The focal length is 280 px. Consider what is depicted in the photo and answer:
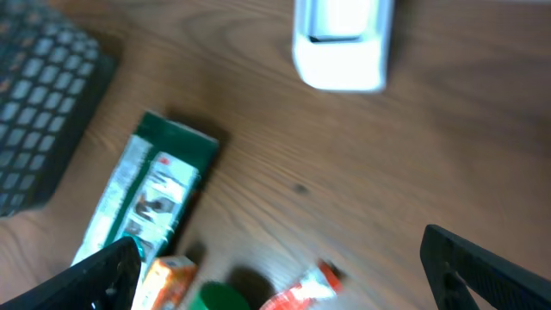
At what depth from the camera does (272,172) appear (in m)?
0.351

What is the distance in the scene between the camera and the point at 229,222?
1.174ft

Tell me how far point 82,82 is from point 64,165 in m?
0.161

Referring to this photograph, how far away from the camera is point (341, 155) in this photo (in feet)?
1.055

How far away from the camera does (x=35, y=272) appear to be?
0.484 metres

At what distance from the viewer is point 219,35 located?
17.38 inches

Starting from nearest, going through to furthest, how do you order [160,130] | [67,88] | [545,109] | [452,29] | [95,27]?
[545,109]
[452,29]
[160,130]
[67,88]
[95,27]

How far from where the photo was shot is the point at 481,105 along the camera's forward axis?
27.8cm

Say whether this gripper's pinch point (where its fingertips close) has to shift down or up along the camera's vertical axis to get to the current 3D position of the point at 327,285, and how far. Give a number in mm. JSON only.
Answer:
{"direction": "down", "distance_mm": 98}

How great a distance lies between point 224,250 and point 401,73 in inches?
11.79

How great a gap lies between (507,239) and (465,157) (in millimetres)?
80

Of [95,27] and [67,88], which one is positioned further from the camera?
[95,27]

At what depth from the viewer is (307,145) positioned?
341mm

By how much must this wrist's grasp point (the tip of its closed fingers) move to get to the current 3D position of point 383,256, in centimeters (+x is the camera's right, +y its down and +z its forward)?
(11.2, 6.9, 18.6)

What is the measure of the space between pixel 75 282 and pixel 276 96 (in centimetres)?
33.0

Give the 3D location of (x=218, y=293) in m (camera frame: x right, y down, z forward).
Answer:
(-0.060, 0.153, 0.304)

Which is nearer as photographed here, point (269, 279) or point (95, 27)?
point (269, 279)

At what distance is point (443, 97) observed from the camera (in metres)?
0.293

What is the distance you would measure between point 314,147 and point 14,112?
0.441 meters

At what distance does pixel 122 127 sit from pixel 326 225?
0.383 m

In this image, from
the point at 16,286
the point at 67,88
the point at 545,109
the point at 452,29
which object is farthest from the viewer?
the point at 16,286

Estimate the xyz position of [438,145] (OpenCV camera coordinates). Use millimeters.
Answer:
(170, -9, 285)

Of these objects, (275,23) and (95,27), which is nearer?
(275,23)

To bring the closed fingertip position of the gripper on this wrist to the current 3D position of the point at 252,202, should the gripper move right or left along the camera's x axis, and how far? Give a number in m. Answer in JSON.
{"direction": "left", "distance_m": 0.025}

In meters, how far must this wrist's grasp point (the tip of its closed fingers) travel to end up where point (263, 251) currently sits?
0.250

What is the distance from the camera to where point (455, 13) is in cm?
30.9

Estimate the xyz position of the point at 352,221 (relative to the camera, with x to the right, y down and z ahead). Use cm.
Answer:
(8.6, 7.3, 30.0)
